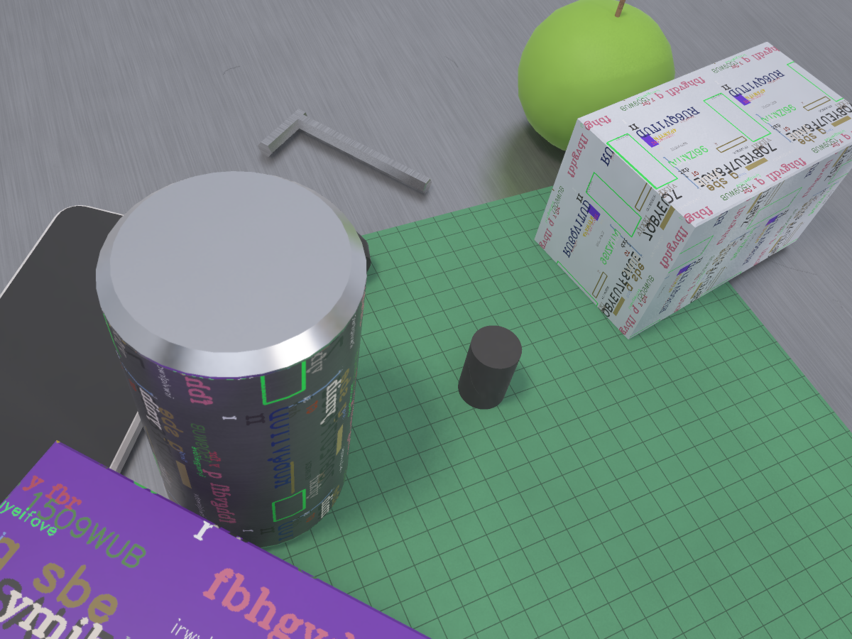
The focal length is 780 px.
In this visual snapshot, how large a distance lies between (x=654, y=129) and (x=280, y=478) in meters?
0.202

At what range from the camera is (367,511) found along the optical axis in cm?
28.6

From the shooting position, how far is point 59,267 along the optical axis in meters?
0.325

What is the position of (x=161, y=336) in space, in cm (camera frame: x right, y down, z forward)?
(-6.0, 0.4, 17.7)

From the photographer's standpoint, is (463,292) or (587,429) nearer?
(587,429)

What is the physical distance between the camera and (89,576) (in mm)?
188

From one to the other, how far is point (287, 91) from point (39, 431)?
22.3 cm

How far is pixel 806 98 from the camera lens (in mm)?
341

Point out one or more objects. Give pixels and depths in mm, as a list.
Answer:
- box (694, 183): 300 mm

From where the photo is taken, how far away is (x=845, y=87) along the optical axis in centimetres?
48.7

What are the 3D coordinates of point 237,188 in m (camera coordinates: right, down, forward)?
(-0.050, -0.034, 0.206)

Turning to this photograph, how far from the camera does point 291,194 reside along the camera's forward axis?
0.679ft

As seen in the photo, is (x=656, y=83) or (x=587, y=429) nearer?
(x=587, y=429)

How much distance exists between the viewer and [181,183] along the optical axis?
20.4 centimetres

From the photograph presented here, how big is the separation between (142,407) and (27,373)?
114 mm

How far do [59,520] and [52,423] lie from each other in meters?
0.101

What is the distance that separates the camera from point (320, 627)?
18.8 centimetres

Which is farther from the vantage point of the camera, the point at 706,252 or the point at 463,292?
the point at 463,292
